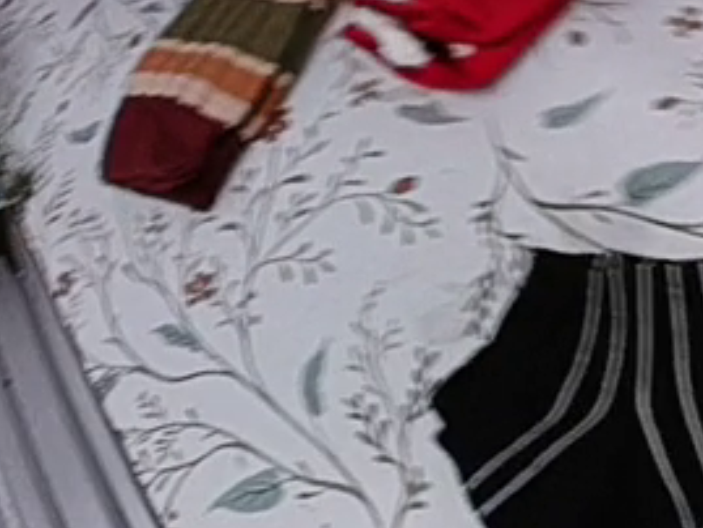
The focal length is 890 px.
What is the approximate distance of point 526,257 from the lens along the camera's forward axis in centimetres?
28.7

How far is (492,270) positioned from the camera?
11.49 inches

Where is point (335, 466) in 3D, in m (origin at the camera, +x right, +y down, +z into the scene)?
(-0.006, 0.067, 0.292)

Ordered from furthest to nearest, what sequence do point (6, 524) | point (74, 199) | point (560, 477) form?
point (74, 199) → point (6, 524) → point (560, 477)

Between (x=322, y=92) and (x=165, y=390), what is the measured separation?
13.9cm

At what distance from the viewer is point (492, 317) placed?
0.933 ft

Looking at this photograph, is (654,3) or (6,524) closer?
(654,3)

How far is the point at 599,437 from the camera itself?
0.24m

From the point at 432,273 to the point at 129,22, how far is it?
283mm

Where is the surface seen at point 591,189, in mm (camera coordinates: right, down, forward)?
(79, -25, 285)

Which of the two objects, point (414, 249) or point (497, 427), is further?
point (414, 249)

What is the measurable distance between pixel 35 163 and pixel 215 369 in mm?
210

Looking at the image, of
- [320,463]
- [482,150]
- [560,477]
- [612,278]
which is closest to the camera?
[560,477]

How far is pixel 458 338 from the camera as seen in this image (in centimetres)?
28.8

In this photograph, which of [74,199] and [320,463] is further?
[74,199]

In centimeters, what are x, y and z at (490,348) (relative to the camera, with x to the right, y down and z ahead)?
(4.3, 2.6, 27.4)

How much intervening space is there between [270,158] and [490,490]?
0.589 feet

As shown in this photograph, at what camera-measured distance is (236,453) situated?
317 millimetres

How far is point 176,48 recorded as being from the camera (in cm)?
40.8

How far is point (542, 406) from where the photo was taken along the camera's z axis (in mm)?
253

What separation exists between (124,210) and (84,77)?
0.398 ft

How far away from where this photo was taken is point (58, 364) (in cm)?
39.3

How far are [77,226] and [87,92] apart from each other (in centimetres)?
9.3
